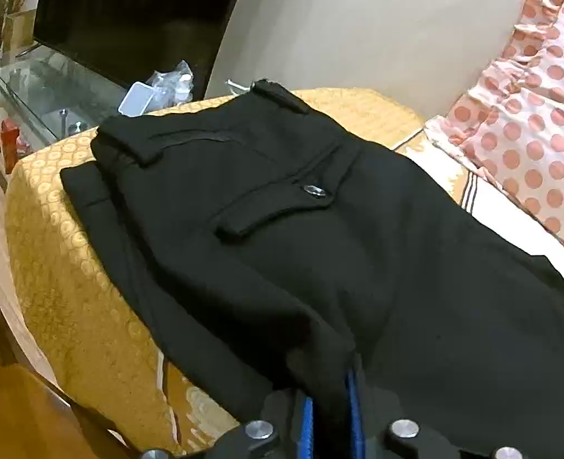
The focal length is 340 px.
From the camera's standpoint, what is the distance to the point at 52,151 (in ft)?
0.578

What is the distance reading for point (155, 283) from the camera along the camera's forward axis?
0.397 feet

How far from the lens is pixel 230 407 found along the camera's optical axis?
0.099 m

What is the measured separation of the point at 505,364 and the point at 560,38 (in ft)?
1.710

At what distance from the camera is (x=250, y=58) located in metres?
0.738

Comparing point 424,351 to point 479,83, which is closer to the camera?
point 424,351

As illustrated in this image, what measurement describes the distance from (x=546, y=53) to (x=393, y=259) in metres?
0.490

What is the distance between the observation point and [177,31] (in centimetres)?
59.6

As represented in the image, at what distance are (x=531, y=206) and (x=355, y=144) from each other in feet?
1.138

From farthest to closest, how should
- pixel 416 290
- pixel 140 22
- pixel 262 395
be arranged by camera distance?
1. pixel 140 22
2. pixel 416 290
3. pixel 262 395

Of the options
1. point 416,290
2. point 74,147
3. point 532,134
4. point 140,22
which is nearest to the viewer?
point 416,290

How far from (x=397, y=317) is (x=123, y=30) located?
895mm

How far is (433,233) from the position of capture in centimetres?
20.5

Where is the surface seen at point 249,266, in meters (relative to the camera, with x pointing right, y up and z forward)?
(-0.012, -0.014, 0.126)

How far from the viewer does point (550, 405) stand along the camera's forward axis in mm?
132

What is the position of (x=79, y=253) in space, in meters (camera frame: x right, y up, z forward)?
(-0.093, -0.007, 0.136)

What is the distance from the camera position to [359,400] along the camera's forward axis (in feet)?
0.262

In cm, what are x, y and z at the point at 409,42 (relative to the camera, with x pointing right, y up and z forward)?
(22.1, 36.2, 53.8)

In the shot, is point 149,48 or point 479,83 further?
point 149,48

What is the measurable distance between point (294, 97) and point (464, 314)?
0.664 feet

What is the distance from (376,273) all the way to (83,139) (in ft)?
0.653

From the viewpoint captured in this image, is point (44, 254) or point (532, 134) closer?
point (44, 254)

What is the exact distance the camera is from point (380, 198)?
188 millimetres
